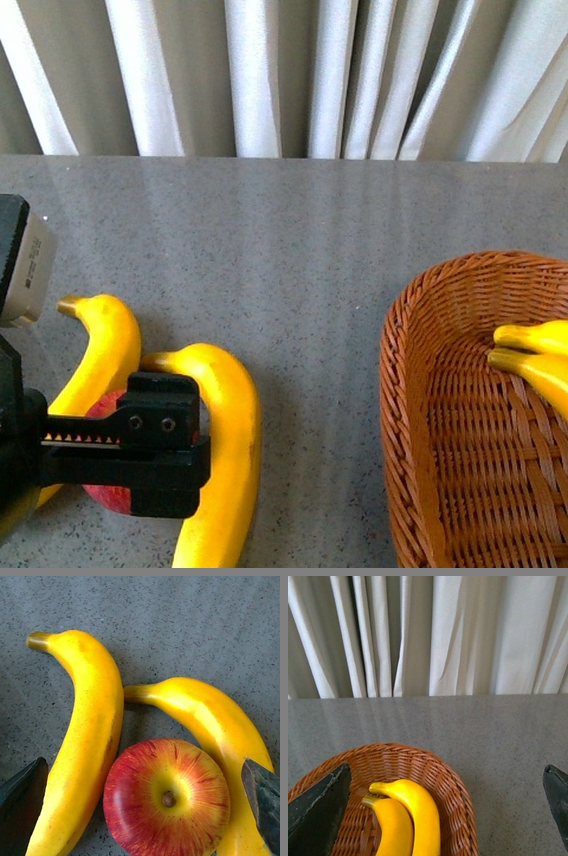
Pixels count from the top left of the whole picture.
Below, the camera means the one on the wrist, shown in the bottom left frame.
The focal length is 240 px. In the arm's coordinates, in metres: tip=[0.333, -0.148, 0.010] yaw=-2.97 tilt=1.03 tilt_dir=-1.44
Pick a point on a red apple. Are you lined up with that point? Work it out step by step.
Red apple: at (167, 797)
Where the gripper would land, going straight down: (133, 781)
Gap right in the image ≈ 0.018 m
Gap up in the image ≈ -0.008 m
Image right, in the arm's axes = (cos(yaw), sin(yaw)) = (cos(-2.97), sin(-2.97)) = (-0.985, -0.171)
Image up, in the arm's axes = (-sin(yaw), cos(yaw)) = (0.171, -0.985)
Move = gap right × image right + gap up × image up = 0.018 × (-0.985, -0.171) + (-0.008) × (0.171, -0.985) = (-0.019, 0.005) m
Goal = tip + move = (0.333, -0.148) + (-0.019, 0.005) = (0.314, -0.143) m
Distance to move = √((-0.019)² + 0.005²) = 0.01965 m
Lined up (within 0.02 m)? 0.01965 < 0.02, so yes
